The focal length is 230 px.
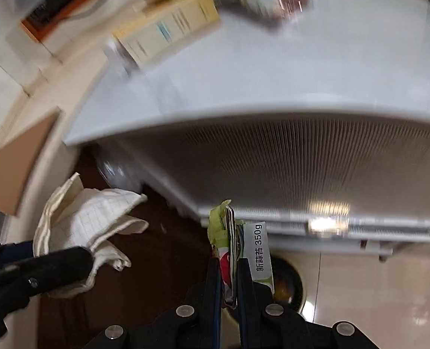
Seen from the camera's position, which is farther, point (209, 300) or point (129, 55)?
point (129, 55)

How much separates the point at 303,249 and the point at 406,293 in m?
0.468

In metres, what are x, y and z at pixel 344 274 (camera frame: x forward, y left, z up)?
(0.663, -0.457, -0.336)

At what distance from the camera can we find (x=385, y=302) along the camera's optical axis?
55.5cm

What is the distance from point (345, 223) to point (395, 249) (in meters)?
0.523

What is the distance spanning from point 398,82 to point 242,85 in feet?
0.423

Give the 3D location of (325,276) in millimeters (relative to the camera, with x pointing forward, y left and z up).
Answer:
(680, -389, -346)

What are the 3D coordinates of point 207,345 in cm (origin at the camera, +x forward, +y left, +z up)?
(5.7, 0.3, -5.2)

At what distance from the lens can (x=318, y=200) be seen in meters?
0.356

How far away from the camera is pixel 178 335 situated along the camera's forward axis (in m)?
0.060

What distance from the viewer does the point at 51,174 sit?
0.746ft

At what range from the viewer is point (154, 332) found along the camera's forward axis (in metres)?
0.058

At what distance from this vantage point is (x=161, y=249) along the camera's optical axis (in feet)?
1.554

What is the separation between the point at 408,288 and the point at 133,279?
91.1 centimetres

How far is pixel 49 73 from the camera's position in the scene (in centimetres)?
50.0

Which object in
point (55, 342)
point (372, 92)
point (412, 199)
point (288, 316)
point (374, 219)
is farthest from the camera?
point (374, 219)

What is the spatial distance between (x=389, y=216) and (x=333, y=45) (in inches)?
13.92

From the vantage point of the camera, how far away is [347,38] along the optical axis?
6.35 inches

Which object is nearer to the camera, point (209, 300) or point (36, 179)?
point (209, 300)

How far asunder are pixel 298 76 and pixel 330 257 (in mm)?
743

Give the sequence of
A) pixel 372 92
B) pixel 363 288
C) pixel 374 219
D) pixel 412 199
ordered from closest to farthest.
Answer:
pixel 372 92 < pixel 412 199 < pixel 374 219 < pixel 363 288

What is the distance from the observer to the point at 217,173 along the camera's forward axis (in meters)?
0.340
